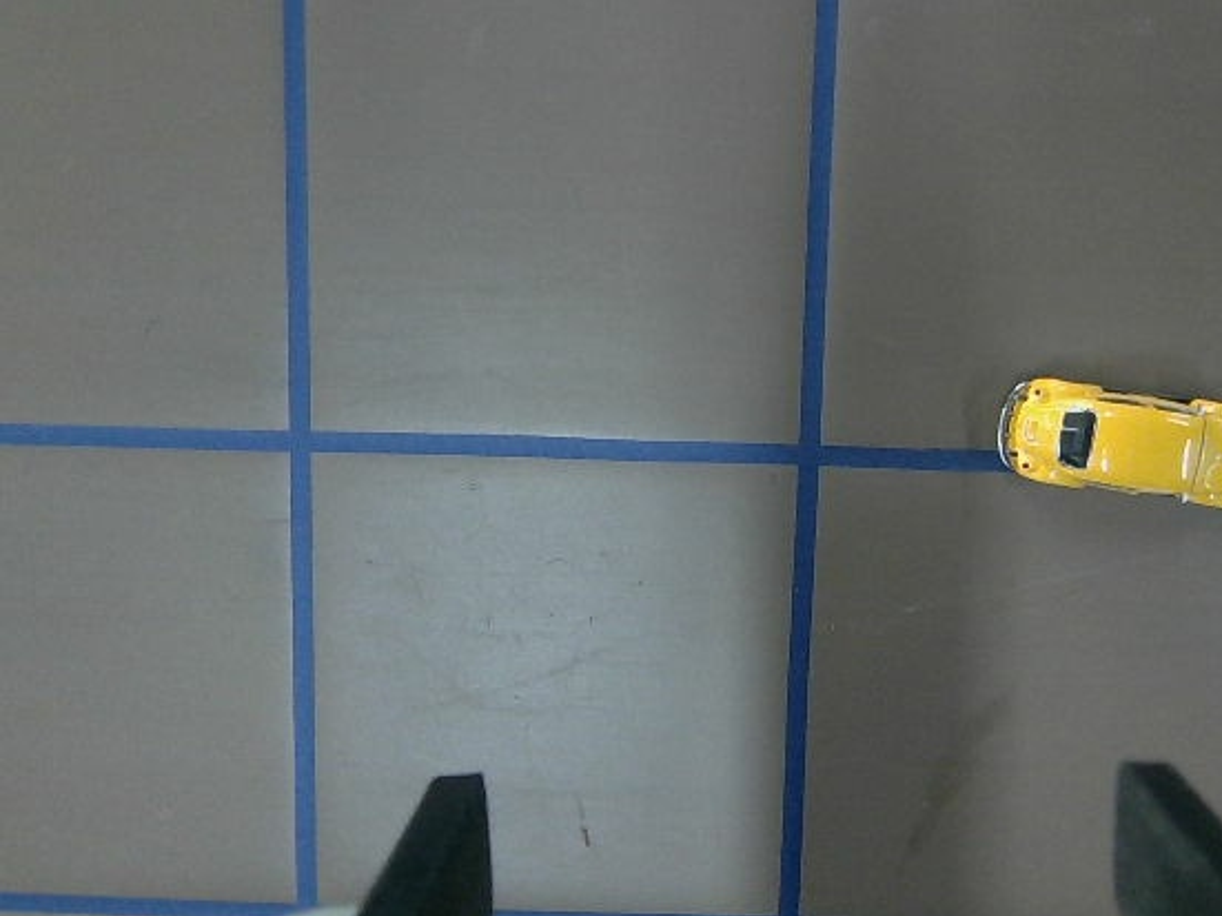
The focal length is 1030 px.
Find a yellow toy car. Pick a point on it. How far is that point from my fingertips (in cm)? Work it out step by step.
Where the fingertips would meet: pixel (795, 794), depth ≈ 16.0 cm
Yellow toy car: pixel (1067, 433), depth ≈ 45.6 cm
Forward = object depth - fingertip depth = 45.6 - 16.0 = 29.6 cm
Right of the fingertips ≈ 14.3 cm
Down from the fingertips ≈ -5.4 cm
Straight-line distance = sqrt(forward^2 + right^2 + down^2) = sqrt(29.6^2 + 14.3^2 + (-5.4)^2) = 33.3 cm
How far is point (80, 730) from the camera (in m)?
0.505
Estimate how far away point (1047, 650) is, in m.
0.502
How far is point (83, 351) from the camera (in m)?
0.482
